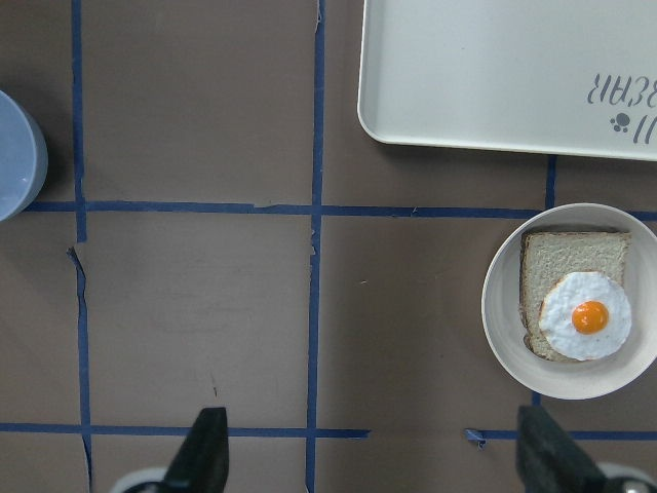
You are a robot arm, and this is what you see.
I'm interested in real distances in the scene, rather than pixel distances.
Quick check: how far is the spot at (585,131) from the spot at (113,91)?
Roughly 476 mm.
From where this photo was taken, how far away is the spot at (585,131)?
482 mm.
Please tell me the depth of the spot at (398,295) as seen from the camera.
496 mm or so.
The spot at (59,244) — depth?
Estimated at 486 mm.
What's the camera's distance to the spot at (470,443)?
I'd say 512 mm.
